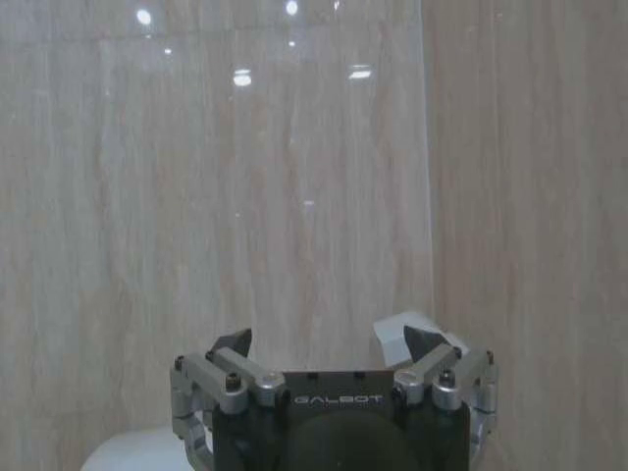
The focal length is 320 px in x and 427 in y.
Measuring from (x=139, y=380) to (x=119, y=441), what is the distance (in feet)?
0.334

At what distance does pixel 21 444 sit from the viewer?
2.211 ft

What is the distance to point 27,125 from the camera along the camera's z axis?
2.153 ft

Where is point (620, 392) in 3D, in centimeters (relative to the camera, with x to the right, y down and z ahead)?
(27.6, 10.2, 28.2)

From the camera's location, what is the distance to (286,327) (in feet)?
2.245

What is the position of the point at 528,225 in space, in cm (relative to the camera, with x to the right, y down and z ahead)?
(26.4, -1.6, 38.7)

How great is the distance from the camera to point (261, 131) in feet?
2.189

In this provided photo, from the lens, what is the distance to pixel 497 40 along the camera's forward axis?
0.430 meters

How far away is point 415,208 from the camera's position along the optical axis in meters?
0.678

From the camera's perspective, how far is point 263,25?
0.659 metres

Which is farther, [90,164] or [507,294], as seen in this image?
[90,164]

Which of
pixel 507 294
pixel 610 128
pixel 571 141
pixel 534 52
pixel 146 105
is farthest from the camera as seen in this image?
pixel 146 105

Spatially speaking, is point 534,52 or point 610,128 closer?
point 610,128

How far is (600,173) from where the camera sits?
0.954 feet

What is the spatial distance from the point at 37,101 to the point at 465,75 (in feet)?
2.735

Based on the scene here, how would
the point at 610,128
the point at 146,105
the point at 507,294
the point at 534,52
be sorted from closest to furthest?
the point at 610,128, the point at 534,52, the point at 507,294, the point at 146,105

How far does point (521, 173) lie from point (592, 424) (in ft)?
0.717

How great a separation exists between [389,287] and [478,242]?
8.71 inches

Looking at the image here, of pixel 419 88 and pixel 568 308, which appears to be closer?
pixel 568 308

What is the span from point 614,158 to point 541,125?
9.4 centimetres

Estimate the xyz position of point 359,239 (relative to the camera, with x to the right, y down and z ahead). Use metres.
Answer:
(0.096, -0.003, 0.680)

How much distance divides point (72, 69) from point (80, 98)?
4.8cm

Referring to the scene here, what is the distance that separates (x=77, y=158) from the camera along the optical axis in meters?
0.660
